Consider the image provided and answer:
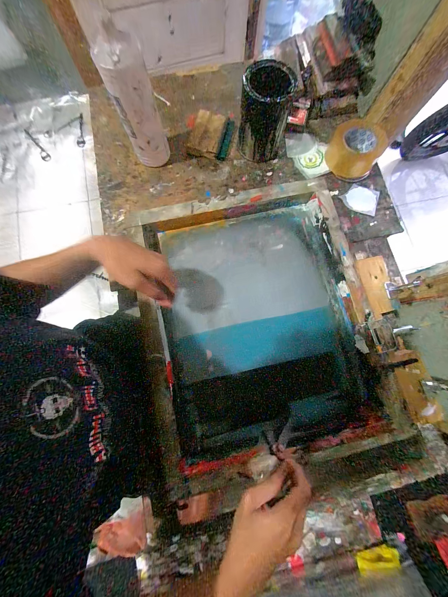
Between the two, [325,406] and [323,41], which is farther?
[323,41]

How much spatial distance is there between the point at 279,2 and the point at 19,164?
1.75 meters

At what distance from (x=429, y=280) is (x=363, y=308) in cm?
20.9

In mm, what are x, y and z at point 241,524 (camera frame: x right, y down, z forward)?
(22, 276, 252)

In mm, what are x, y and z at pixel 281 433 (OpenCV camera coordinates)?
(112, 264, 402)

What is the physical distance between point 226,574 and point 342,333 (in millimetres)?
405

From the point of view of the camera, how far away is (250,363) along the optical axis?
447mm

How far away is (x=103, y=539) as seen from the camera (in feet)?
2.09

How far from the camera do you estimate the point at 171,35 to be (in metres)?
1.09

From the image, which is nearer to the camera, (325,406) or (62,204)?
(325,406)

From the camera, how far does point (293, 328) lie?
457 millimetres

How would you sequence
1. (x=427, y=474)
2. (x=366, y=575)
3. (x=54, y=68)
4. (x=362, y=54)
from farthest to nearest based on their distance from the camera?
(x=54, y=68)
(x=362, y=54)
(x=427, y=474)
(x=366, y=575)

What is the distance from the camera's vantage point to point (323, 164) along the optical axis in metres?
0.53

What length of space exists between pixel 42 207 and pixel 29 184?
170 mm

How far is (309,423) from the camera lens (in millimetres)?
404

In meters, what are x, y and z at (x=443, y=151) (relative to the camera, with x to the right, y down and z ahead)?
(1.235, -0.826, 1.159)

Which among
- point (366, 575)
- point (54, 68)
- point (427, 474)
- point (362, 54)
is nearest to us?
point (366, 575)

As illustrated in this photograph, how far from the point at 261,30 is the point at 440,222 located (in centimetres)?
163.2

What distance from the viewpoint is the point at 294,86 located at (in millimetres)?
399

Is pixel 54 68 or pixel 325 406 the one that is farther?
pixel 54 68

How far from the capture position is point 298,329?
1.493 ft

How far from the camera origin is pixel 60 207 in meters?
1.19

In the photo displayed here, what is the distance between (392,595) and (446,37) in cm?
96.1
